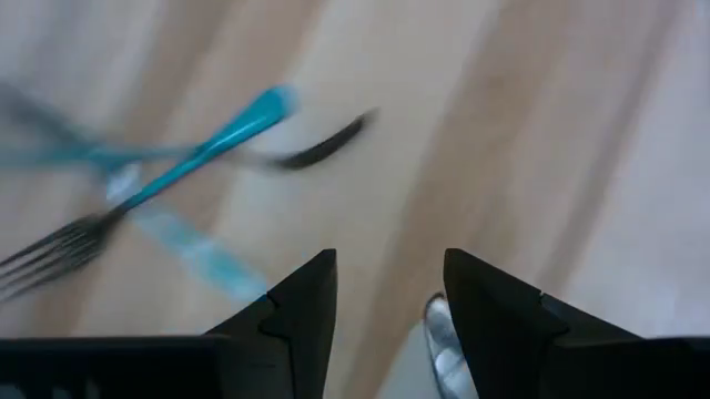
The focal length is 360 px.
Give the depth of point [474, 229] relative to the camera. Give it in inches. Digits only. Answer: 8.0
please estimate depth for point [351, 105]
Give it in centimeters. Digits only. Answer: 20.3
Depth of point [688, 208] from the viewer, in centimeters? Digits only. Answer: 20.9
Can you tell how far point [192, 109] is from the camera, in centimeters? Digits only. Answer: 20.0
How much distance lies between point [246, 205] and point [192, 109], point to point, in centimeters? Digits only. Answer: 6.2
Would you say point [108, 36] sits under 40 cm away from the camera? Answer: Yes
